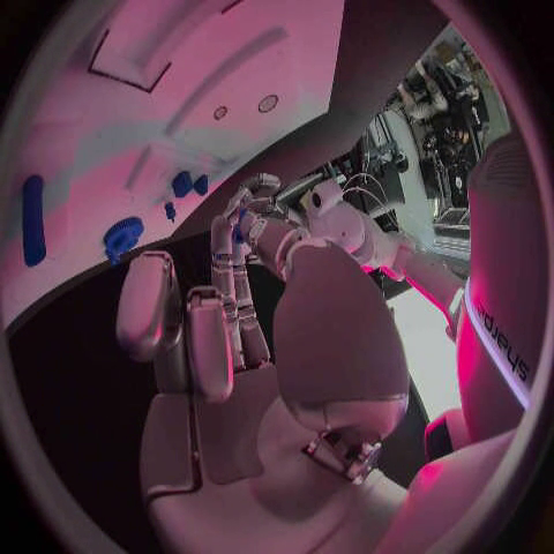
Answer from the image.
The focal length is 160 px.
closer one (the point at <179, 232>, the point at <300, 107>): The point at <300, 107>
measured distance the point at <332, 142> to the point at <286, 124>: 23 centimetres
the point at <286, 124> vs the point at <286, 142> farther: The point at <286, 142>
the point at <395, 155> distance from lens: 94 centimetres
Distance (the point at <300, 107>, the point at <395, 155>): 147 centimetres
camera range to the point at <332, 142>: 33 centimetres
